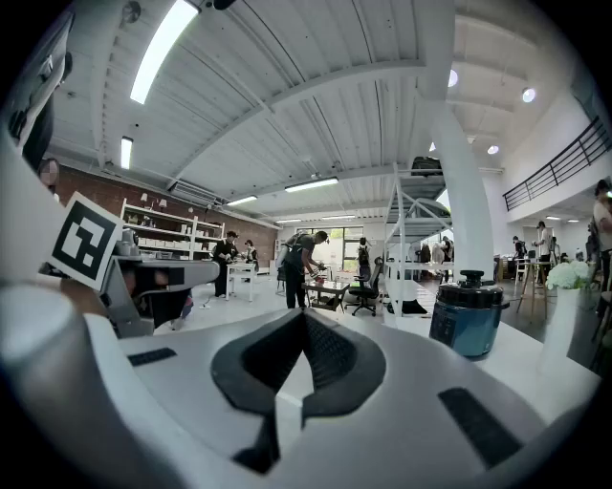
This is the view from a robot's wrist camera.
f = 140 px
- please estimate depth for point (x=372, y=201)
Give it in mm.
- About 4252 mm.
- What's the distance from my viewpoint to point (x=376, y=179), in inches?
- About 119.6 in.
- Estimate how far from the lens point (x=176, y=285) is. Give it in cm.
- About 10.9 cm.
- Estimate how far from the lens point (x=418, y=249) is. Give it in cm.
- About 460.8 cm.
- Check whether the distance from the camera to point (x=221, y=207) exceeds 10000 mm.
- No.
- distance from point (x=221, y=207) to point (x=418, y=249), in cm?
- About 742.1 cm.
